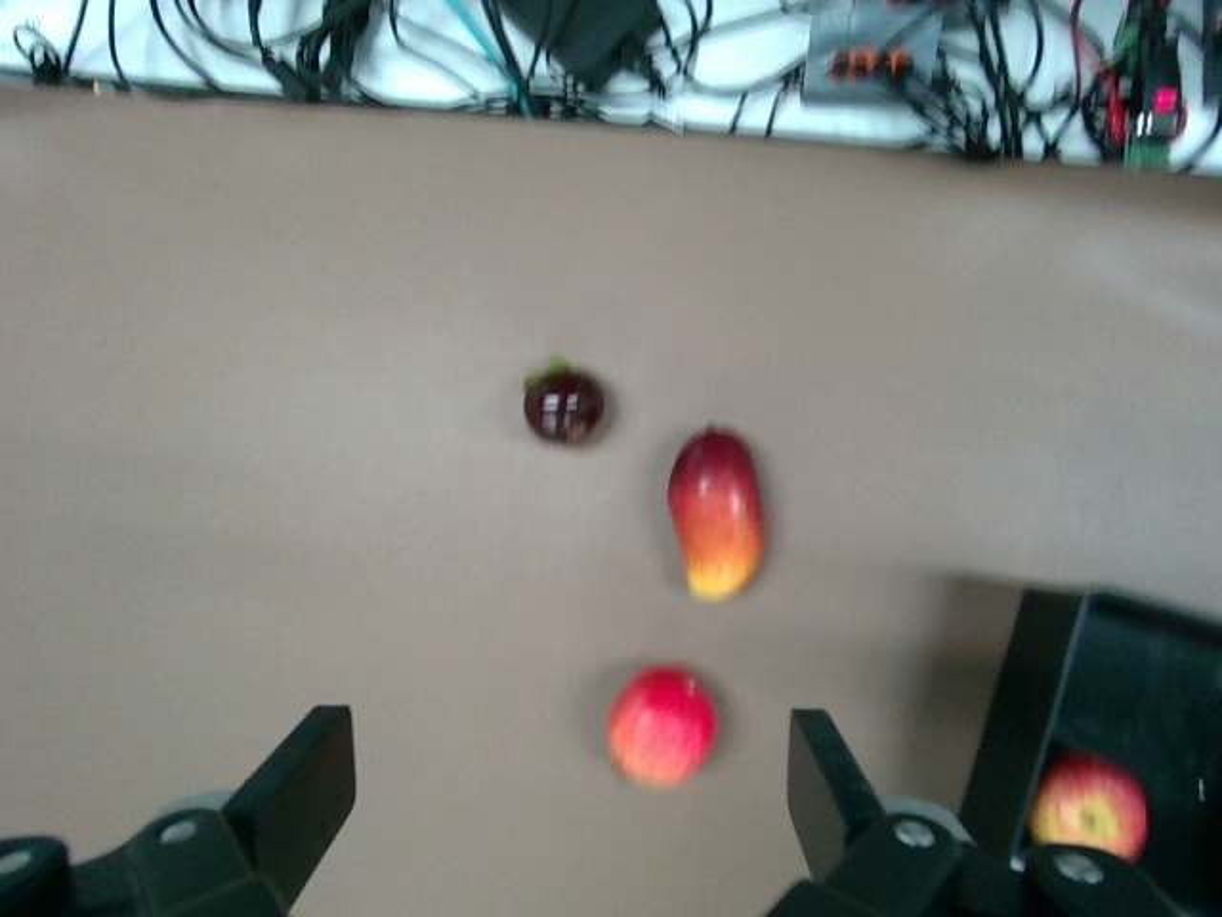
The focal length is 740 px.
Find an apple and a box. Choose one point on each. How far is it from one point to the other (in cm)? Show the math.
Apple: at (663, 715), depth ~ 50.7 cm
Box: at (1110, 677), depth ~ 52.9 cm
Offset across the image ~ 32.5 cm
Depth offset = 52.9 - 50.7 = 2.2 cm
Total distance = sqrt(offset across the image**2 + depth offset**2) = sqrt(32.5**2 + 2.2**2) = 32.6 cm
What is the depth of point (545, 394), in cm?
54.0
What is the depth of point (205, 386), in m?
0.625
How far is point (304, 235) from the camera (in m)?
0.618
